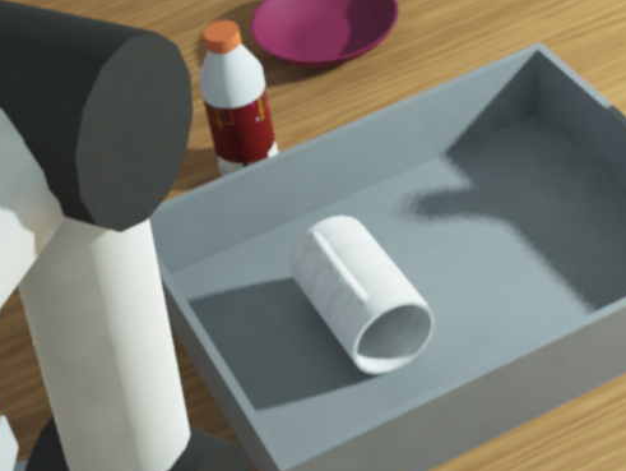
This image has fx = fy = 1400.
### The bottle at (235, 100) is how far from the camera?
Close to 120.3 cm.

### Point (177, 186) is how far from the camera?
Close to 128.1 cm.

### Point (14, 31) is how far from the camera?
Close to 60.9 cm.

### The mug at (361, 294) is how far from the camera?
Close to 103.8 cm.

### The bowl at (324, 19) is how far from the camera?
Close to 143.4 cm.

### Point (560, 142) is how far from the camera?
Close to 125.2 cm.

